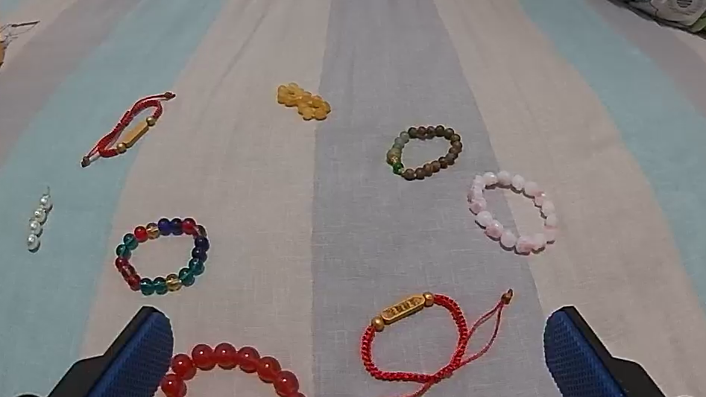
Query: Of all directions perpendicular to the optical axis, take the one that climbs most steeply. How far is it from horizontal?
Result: 41°
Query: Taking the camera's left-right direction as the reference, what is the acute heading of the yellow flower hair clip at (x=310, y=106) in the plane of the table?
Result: 42°
